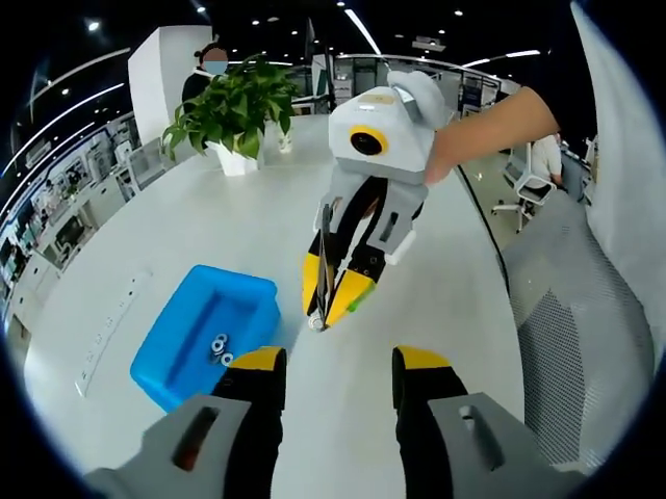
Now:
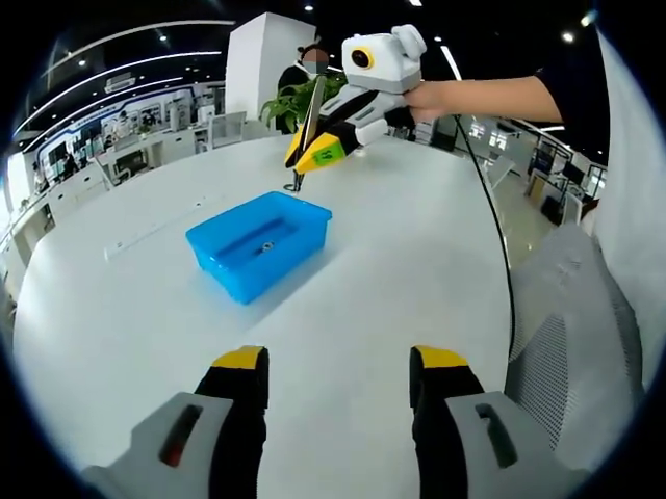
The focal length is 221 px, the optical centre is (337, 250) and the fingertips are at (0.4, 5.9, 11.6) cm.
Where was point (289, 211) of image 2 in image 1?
[226, 286]
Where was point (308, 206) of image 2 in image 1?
[246, 278]
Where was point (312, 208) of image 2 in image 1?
[252, 280]
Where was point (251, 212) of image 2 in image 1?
[185, 301]
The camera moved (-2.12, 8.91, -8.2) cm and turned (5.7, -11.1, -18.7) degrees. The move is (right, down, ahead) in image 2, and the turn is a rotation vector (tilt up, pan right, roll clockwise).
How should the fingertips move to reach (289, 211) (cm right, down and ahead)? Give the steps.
Match in image 1: (226, 286)
Lens distortion: small
Corrected for the turn = (226, 286) rotated by (-5.7, 11.1, 18.7) degrees = (265, 276)
Parallax in y = 276 − 211 = 65 px
Pixels from centre = 276 − 250 = 26 px
Depth = (focal length × move down − pixels from centre × move ahead) ÷ parallax = (221 × 8.91 − 26 × (-8.2)) ÷ 65 = (1969.11 − (-213.2)) ÷ 65 = 2182.31 ÷ 65 = 33.6 cm
Right of the camera ≈ -7.5 cm
Down from the camera ≈ -6.1 cm
From the fingertips = (right, down, depth) − fingertips = (-7.5, -6.1, 33.6) − (0.4, 5.9, 11.6) = (-7.9, -12.0, 22.0) cm
Between the fingers? no
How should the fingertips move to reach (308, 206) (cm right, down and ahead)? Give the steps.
Match in image 1: (246, 278)
Lens distortion: small
Corrected for the turn = (246, 278) rotated by (-5.7, 11.1, 18.7) degrees = (284, 275)
Parallax in y = 275 − 206 = 69 px
Pixels from centre = 275 − 250 = 25 px
Depth = (focal length × move down − pixels from centre × move ahead) ÷ parallax = (221 × 8.91 − 25 × (-8.2)) ÷ 69 = (1969.11 − (-205)) ÷ 69 = 2174.11 ÷ 69 = 31.5 cm
Right of the camera ≈ -4.3 cm
Down from the camera ≈ -6.5 cm
From the fingertips = (right, down, depth) − fingertips = (-4.3, -6.5, 31.5) − (0.4, 5.9, 11.6) = (-4.7, -12.4, 19.9) cm
Between the fingers? no
